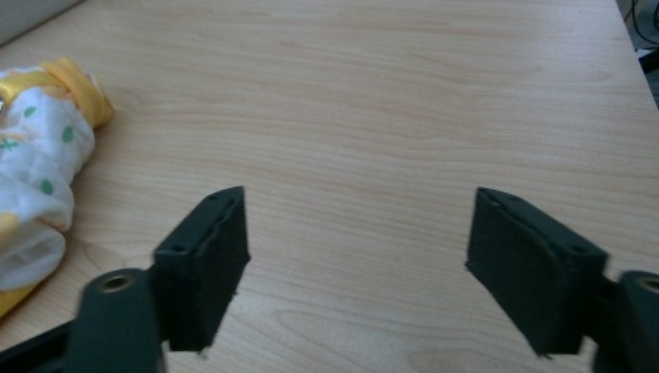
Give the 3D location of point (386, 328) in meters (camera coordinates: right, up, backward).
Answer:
(0.024, -0.060, -0.142)

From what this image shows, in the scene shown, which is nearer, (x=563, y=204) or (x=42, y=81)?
(x=563, y=204)

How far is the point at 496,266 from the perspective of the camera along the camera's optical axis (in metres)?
0.09

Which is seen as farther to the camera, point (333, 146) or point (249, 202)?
point (333, 146)

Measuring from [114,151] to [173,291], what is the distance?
8.26 inches

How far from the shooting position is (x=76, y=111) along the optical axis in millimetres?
207

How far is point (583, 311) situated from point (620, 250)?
12.0 centimetres

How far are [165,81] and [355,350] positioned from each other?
10.21 inches

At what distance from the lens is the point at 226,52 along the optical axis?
30.5cm

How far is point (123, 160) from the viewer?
0.23 meters

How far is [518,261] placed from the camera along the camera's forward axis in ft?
0.25

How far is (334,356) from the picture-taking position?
0.14 meters

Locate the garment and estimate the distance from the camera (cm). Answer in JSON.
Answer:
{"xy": [38, 173], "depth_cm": 17.0}

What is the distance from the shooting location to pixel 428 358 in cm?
13.3

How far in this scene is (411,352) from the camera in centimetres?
13.5

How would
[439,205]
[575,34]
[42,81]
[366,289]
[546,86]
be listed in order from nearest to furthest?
[366,289] < [439,205] < [42,81] < [546,86] < [575,34]

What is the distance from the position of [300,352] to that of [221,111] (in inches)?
7.05

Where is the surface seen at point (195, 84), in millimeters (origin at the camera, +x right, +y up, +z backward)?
(-110, 83, -276)
